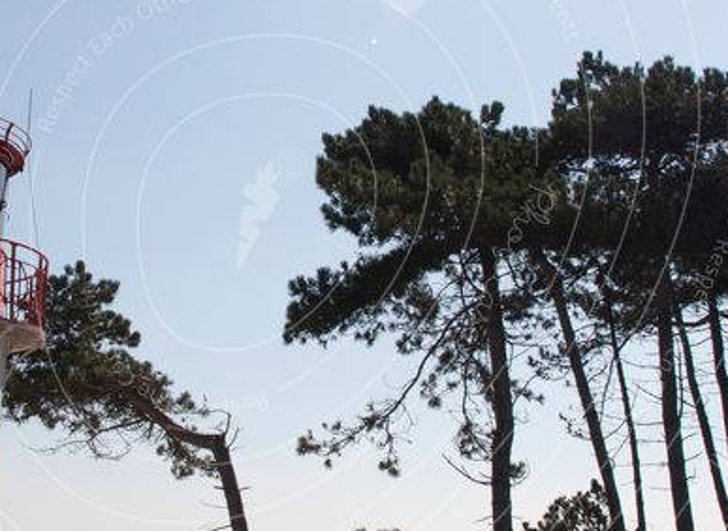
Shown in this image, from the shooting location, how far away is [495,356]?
74.8ft

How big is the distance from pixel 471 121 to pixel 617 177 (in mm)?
3111

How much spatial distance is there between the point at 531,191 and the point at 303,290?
480 centimetres

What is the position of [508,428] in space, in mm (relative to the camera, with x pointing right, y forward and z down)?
(2732, 22688, 3099)

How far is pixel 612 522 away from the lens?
24.7 metres

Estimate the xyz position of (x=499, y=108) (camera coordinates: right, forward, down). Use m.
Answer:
(2.77, 24.59, -3.24)

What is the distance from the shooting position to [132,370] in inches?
893

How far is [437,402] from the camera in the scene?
23179 millimetres

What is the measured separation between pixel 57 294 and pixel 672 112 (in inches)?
522

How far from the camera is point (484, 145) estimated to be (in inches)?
916

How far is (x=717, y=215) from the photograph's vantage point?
932 inches

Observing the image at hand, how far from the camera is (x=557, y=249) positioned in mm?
23465

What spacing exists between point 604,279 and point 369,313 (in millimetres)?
4721

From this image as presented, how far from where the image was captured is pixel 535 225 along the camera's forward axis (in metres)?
22.8

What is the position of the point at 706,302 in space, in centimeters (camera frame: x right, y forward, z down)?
(704, 2504, 76)

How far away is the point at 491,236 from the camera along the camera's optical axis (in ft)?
74.0

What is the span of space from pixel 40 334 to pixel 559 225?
11.5 m

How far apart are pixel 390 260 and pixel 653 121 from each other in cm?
673
